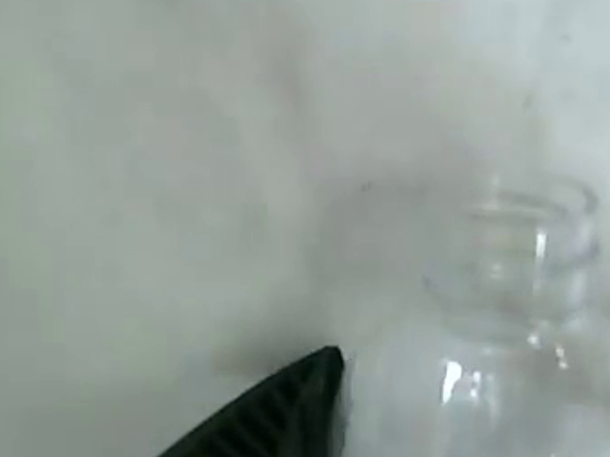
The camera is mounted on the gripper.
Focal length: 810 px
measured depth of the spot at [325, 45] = 110 millimetres
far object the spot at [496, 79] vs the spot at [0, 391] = the spot at [0, 391]
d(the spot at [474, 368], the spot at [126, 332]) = 54 millimetres
